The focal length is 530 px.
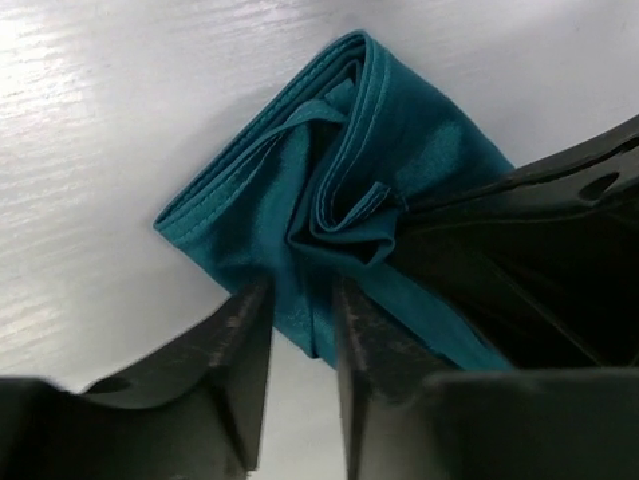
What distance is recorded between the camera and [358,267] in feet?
0.520

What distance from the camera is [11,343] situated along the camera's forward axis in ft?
0.503

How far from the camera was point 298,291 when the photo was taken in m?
0.164

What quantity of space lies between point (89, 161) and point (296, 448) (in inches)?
5.04

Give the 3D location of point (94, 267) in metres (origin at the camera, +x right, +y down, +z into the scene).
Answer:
(-0.066, 0.008, 0.155)

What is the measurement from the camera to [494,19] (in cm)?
17.3

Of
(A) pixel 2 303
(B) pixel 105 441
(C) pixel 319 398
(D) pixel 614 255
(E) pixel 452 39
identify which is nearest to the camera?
(B) pixel 105 441

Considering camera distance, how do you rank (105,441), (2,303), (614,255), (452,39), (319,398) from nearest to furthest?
(105,441) → (614,255) → (2,303) → (452,39) → (319,398)

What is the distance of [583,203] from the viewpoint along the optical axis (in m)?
0.104

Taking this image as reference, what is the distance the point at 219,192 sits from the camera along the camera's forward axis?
151mm

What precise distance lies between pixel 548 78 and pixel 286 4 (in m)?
0.100

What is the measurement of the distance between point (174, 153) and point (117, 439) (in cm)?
10.0

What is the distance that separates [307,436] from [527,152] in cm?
13.5

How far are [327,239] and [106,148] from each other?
0.221 ft

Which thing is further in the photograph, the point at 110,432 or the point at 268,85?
the point at 268,85

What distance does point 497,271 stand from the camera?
0.454 ft

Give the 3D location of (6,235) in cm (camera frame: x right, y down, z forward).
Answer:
(-8.7, -0.1, 14.4)

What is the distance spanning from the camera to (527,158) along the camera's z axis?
19.4cm

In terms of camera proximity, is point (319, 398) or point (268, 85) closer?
point (268, 85)

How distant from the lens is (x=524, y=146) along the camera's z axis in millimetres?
192

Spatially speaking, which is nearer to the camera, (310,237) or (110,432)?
(110,432)

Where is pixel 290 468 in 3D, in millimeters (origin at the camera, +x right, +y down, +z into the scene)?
(-11, 88, 203)

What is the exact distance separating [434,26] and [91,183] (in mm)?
116
